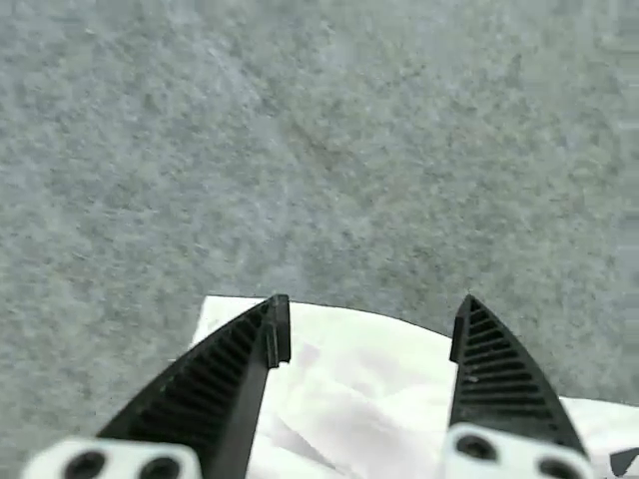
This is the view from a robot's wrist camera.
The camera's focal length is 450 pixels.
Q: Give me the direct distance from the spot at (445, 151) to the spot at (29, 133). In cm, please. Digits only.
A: 14.9
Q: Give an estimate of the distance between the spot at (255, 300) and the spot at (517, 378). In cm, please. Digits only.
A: 9.9
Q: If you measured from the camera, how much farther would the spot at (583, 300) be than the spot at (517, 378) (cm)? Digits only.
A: 10.0
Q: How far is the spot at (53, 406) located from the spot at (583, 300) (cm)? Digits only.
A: 21.5
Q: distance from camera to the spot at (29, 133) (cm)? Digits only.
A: 15.2
